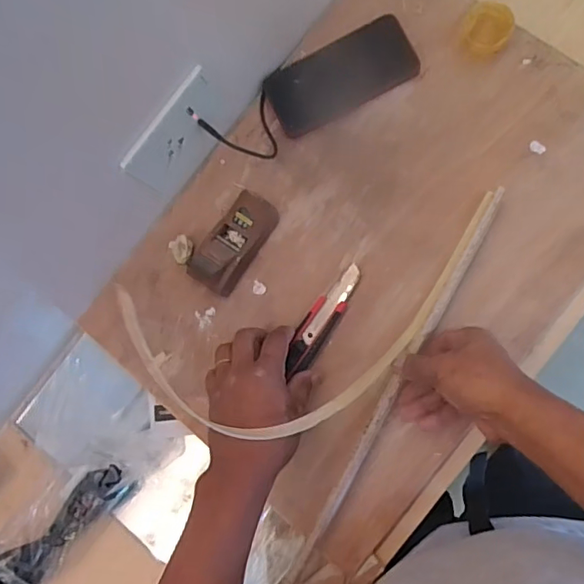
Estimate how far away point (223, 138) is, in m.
0.497
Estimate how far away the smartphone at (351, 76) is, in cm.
55.6
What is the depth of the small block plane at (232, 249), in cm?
53.5
